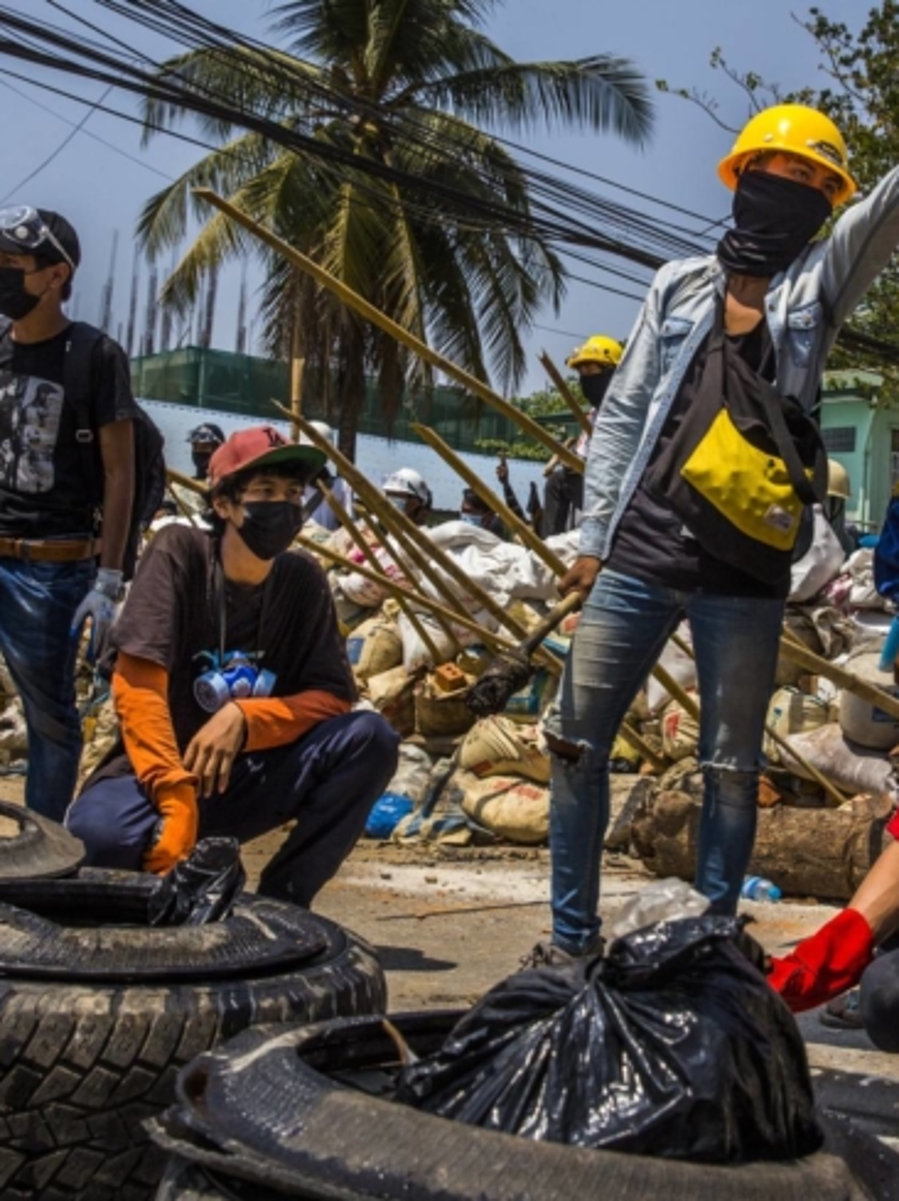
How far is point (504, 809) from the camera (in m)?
7.01
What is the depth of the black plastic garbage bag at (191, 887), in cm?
297.5
